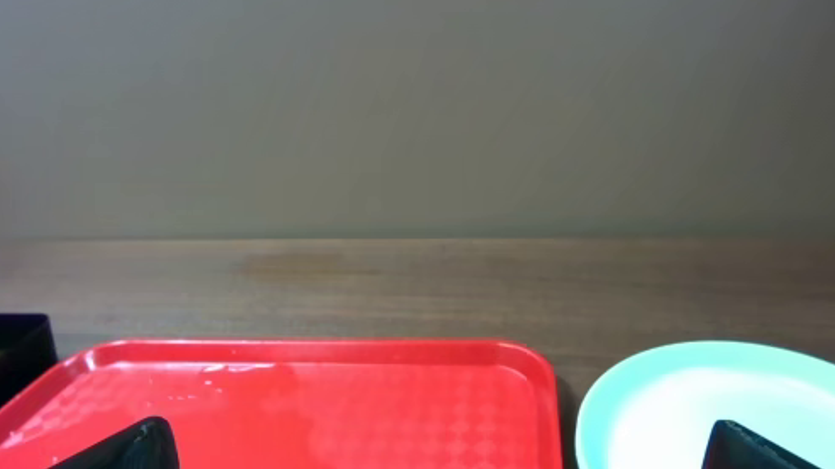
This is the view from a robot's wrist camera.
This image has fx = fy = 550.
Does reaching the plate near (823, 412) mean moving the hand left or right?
right
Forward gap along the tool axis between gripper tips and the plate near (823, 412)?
roughly 7.6 inches
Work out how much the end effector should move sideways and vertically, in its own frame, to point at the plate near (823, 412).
9.3 inches to the right, 6.4 inches down
